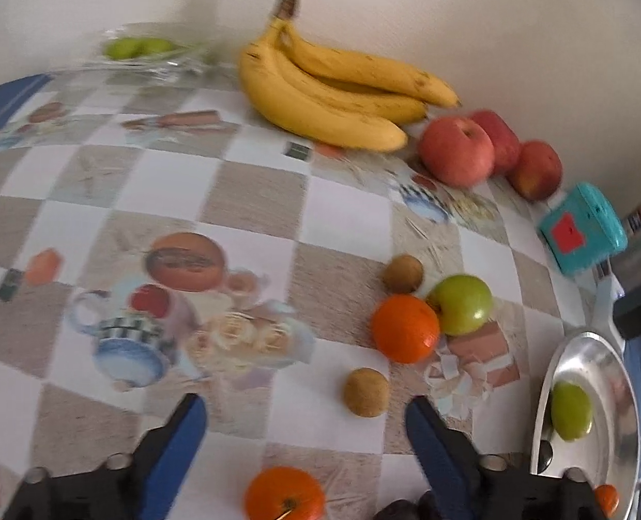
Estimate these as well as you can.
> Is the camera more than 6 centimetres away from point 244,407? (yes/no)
yes
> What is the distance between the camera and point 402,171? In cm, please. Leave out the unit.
28
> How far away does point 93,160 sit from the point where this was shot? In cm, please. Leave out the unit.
20
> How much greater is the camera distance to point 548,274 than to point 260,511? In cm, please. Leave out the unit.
17
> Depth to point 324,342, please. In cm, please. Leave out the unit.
17
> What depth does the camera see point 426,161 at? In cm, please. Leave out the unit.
28
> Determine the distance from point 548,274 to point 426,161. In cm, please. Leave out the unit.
17
